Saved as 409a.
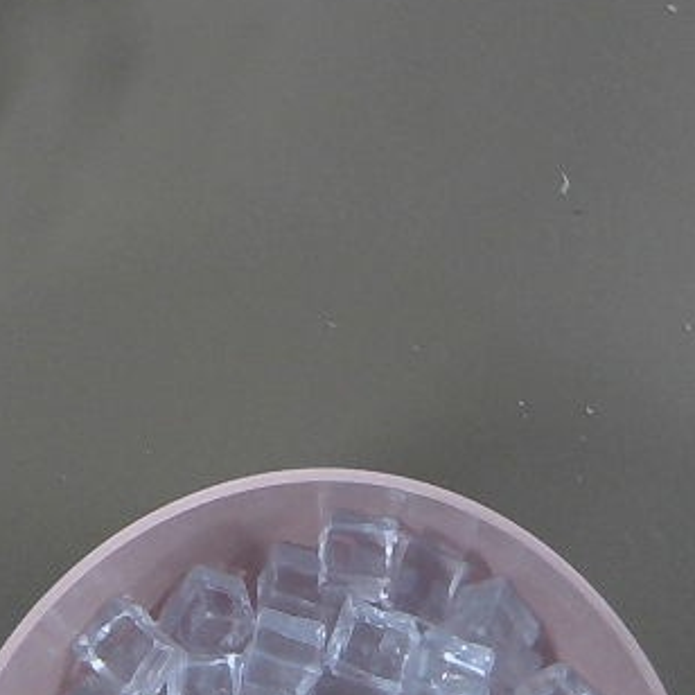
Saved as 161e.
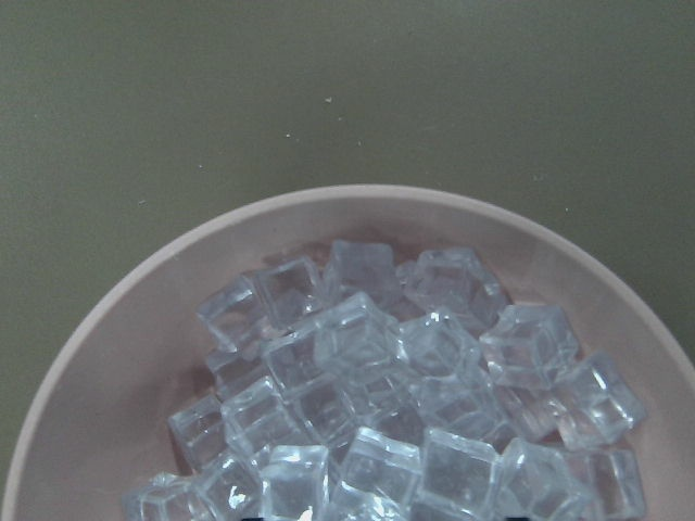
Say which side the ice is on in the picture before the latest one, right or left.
left

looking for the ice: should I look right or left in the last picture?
right

